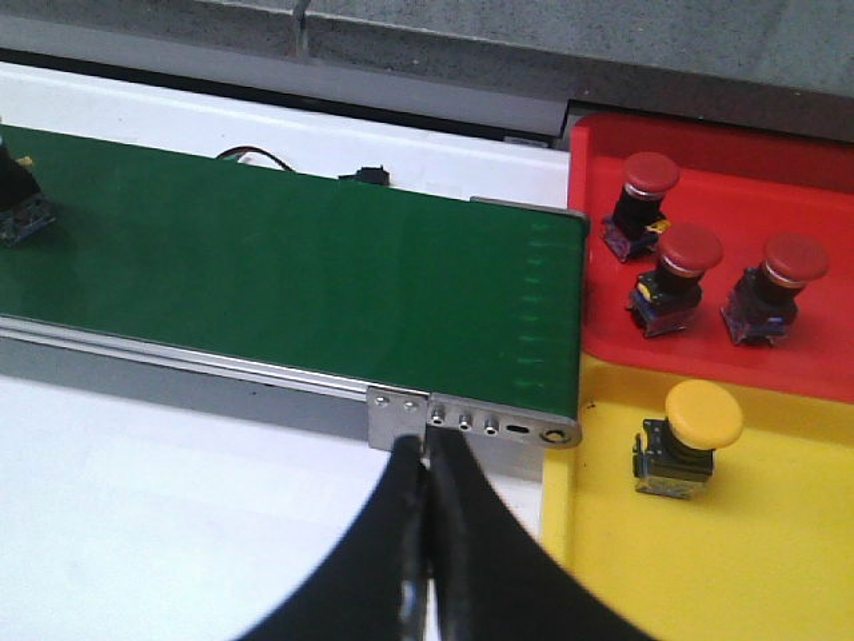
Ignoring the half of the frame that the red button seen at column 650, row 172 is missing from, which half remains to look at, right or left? right
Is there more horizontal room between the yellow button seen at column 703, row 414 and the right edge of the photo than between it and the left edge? no
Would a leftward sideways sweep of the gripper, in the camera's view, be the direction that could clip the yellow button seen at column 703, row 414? no
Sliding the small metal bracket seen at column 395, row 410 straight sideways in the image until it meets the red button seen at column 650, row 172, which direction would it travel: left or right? right
